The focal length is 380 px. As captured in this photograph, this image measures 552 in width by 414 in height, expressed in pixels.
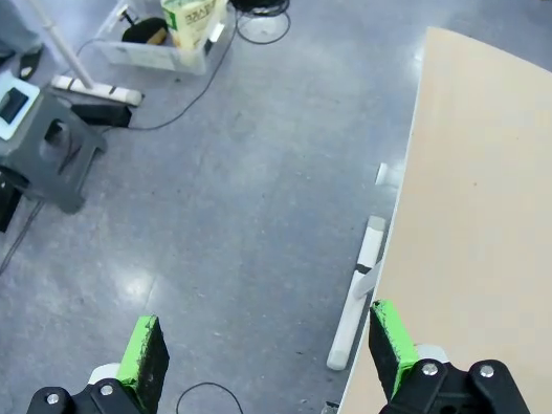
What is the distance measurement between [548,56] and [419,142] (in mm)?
1831

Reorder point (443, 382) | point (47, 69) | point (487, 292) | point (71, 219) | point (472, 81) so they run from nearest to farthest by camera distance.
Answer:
point (443, 382), point (487, 292), point (472, 81), point (71, 219), point (47, 69)

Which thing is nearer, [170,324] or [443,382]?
[443,382]

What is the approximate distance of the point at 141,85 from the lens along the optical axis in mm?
1652

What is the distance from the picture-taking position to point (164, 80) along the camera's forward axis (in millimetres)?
1646

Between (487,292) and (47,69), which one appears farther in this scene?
(47,69)

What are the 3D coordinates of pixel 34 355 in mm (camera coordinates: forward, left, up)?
(1305, 1049, -617)

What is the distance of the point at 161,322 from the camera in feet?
4.265

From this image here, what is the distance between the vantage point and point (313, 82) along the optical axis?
155.5 centimetres

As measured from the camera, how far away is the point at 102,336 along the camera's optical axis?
130.7 cm

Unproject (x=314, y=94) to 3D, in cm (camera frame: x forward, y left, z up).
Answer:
(153.4, -15.9, 47.1)

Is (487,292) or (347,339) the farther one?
(347,339)

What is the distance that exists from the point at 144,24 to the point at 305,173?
3.629ft

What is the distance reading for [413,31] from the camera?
1596 millimetres

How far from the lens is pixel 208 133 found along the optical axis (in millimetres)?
1525

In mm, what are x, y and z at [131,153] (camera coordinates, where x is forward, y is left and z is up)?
(1539, 621, 234)

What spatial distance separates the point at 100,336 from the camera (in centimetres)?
130.7

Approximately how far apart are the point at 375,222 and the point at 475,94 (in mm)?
918

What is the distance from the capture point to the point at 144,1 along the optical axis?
170.2 centimetres

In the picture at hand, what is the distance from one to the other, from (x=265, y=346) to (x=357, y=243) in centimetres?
48.8

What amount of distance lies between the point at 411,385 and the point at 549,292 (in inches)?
13.94

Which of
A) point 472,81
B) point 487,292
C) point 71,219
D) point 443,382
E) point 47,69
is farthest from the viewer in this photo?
point 47,69

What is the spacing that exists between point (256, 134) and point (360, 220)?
1.765 ft
